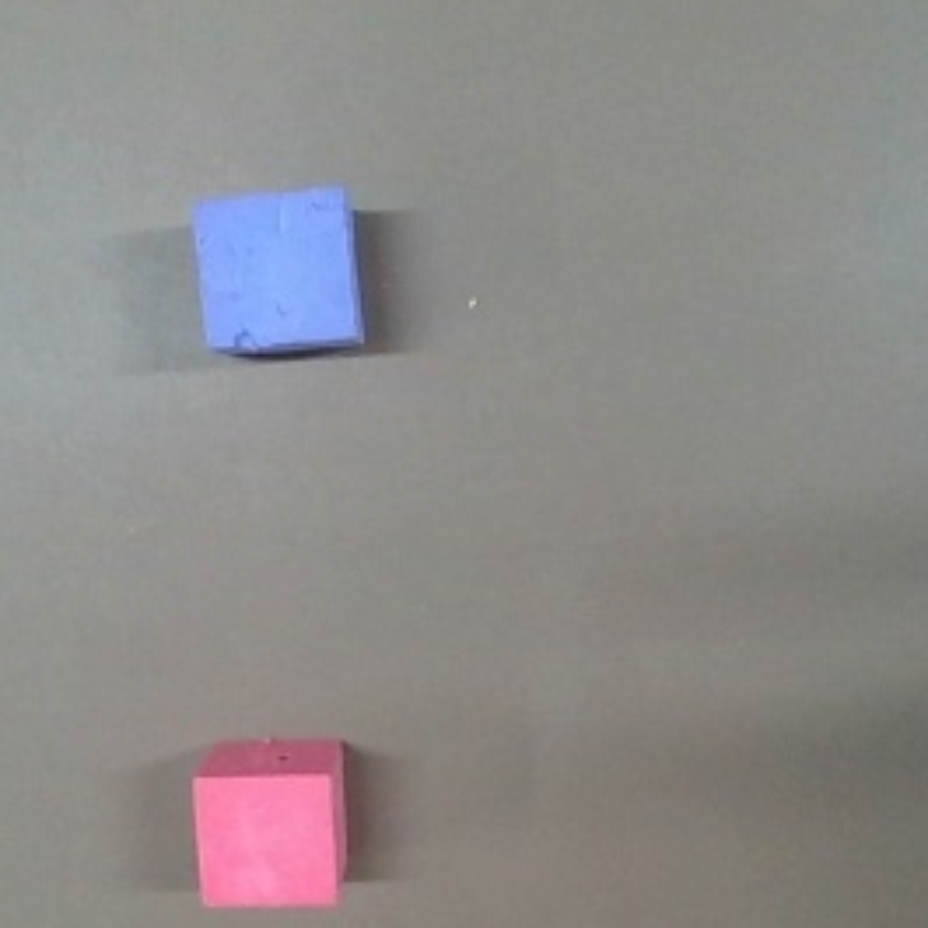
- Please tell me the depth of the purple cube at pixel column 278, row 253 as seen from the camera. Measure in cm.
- about 54.2 centimetres
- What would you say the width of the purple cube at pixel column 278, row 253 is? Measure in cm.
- about 6.2 centimetres
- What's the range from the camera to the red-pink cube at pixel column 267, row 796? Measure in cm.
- about 58.6 centimetres
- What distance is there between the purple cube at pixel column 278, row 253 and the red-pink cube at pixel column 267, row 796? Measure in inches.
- about 8.9 inches
